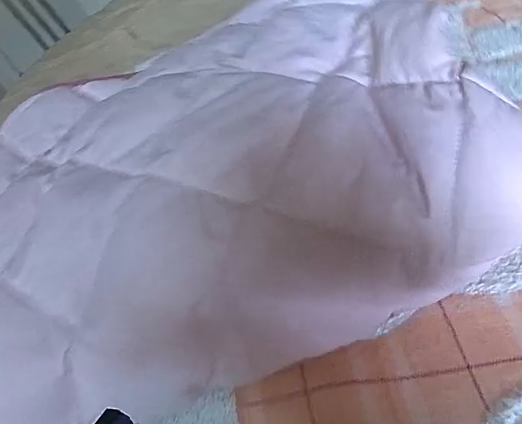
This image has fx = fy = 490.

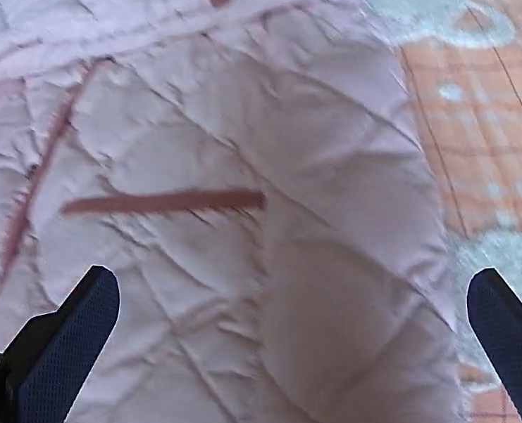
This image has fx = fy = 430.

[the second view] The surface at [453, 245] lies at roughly 21.7 cm from the camera.
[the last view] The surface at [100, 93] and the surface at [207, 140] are 13.1 cm apart.
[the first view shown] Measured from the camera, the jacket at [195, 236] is 19.1 cm away.
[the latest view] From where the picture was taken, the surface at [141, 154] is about 28.6 cm away.
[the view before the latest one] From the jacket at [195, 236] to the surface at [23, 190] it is 15.3 cm.
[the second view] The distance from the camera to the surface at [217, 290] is 21.2 cm.
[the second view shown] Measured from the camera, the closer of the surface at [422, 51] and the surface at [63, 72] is the surface at [422, 51].
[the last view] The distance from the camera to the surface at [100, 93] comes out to 34.1 cm.
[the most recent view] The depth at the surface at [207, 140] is 27.7 cm.
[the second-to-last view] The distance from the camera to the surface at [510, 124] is 15.8 cm.
